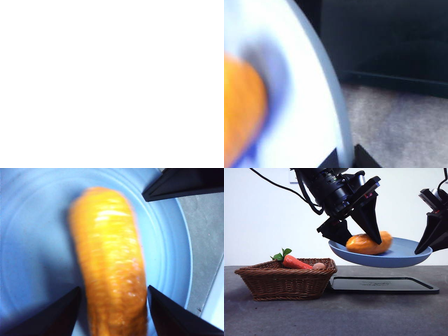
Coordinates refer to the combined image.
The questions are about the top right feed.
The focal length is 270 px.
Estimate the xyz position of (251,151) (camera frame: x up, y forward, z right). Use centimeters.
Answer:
(-4.2, 17.0, -5.2)

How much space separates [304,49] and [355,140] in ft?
0.513

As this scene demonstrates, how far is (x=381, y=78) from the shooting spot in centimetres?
22.2

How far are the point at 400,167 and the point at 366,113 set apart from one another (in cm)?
5.2

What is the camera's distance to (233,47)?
0.167 meters

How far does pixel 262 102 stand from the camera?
6.22 inches

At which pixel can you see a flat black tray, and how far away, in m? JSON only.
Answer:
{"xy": [420, 22], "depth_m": 0.205}

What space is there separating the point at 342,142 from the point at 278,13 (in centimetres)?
7.4

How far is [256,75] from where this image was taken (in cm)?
15.8

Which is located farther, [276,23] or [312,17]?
[312,17]

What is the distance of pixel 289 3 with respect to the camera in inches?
3.94

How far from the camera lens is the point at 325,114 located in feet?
0.417

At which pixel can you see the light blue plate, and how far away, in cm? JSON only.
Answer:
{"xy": [295, 65], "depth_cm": 13.6}

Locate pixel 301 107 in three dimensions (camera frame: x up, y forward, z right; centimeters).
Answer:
(-1.2, 13.9, -1.8)

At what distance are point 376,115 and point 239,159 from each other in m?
0.111

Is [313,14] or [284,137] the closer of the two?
[284,137]

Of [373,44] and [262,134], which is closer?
[262,134]

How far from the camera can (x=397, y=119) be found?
0.701ft

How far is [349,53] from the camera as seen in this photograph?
0.248 metres
